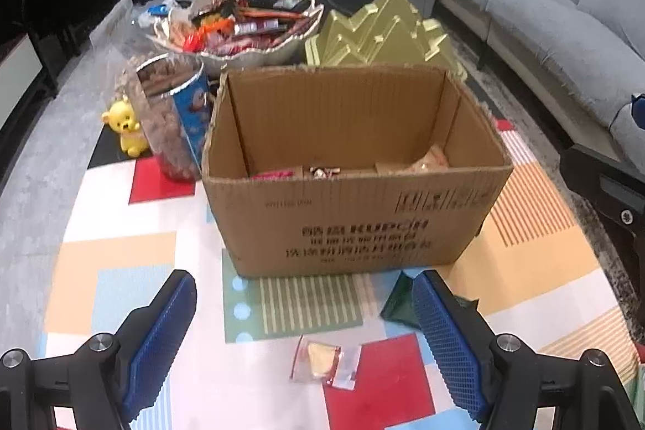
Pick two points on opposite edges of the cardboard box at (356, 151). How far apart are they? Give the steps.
Real size ≈ 20.3 cm
Edges: (353, 66), (362, 272)
Size in the image = √((362 − 353)² + (272 − 66)²) = 206 px
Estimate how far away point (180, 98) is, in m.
0.33
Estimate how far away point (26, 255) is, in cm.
80.6
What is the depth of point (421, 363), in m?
0.28
